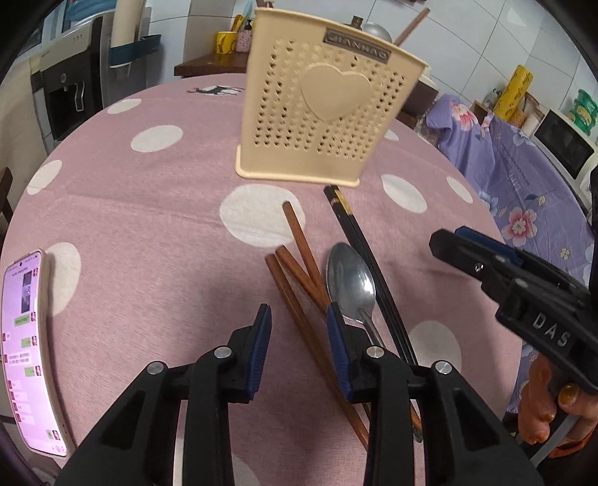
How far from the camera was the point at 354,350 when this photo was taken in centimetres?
7.8

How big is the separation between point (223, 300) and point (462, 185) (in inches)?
18.40

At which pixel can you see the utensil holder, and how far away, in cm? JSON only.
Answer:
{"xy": [321, 108], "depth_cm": 15.6}

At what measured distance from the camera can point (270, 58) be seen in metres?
0.114

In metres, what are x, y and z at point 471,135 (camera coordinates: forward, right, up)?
(0.529, 0.573, 0.384)

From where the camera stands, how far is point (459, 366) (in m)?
0.146

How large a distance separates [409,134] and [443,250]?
442mm

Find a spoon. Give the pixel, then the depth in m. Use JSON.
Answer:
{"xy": [351, 277], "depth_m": 0.151}

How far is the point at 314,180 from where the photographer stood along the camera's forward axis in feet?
0.726

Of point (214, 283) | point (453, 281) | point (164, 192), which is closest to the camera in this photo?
point (214, 283)

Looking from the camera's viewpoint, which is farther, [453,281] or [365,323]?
[453,281]

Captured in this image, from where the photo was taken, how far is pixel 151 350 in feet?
0.350

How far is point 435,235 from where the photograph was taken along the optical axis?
0.400ft

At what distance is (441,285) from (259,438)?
0.201 metres

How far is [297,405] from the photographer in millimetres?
112

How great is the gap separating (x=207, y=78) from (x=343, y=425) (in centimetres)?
61.1

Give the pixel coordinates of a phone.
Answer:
(26, 351)

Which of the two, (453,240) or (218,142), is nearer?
(453,240)

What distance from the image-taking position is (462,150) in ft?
1.843

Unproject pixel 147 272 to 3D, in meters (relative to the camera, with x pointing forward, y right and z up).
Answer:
(0.133, -0.104, -0.015)

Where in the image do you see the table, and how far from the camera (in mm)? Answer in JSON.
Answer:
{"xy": [123, 209], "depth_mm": 153}
